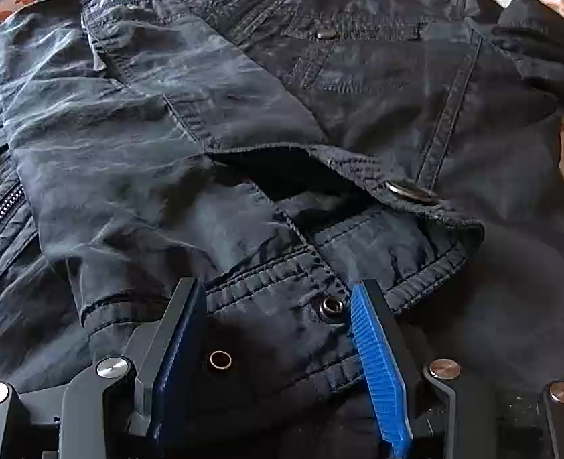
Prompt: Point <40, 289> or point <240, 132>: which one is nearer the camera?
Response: point <40, 289>

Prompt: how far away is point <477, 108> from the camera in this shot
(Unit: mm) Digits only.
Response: 235

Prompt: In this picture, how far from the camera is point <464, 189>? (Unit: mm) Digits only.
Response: 195

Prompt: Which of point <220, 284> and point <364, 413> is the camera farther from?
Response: point <220, 284>

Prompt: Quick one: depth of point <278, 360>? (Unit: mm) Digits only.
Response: 124

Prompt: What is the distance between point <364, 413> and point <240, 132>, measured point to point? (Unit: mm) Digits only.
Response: 140

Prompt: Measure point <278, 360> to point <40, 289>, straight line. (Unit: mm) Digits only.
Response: 98

